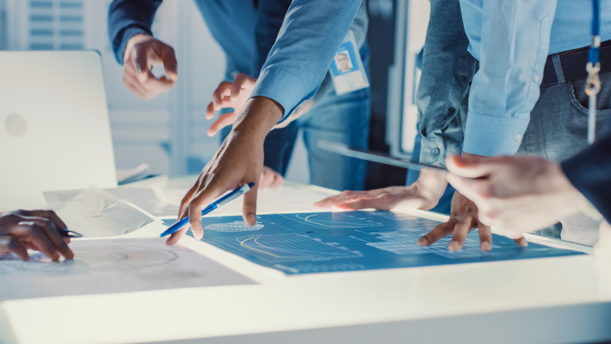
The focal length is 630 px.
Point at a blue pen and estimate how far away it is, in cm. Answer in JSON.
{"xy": [211, 207], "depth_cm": 69.1}
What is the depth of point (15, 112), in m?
0.95
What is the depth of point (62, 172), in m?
1.00
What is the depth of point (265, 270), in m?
0.58
